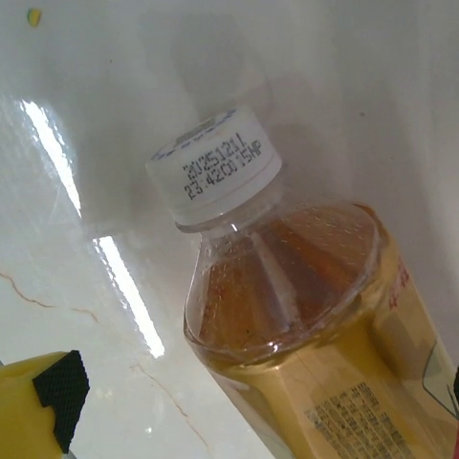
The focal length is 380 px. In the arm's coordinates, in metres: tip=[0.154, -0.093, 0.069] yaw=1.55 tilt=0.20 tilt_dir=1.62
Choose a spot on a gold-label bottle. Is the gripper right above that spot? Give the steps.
Gold-label bottle: at (338, 335)
Going straight down, the gripper lands at: (267, 368)
Gap right in the image ~ 0.016 m
Gap up in the image ~ 0.012 m
Image right, in the arm's axes = (cos(yaw), sin(yaw)) = (cos(1.55), sin(1.55)) = (0.021, 1.000)
Image up, in the arm's axes = (-sin(yaw), cos(yaw)) = (-1.000, 0.021)
Move = gap right * image right + gap up * image up = 0.016 * (0.021, 1.000) + 0.012 * (-1.000, 0.021) = (-0.012, 0.016) m
New position = tip + move = (0.154, -0.093) + (-0.012, 0.016) = (0.142, -0.077) m
Distance to move = sqrt((-0.012)**2 + 0.016**2) = 0.02000 m
Lined up (within 0.02 m)? 0.02000 >= 0.02, so no
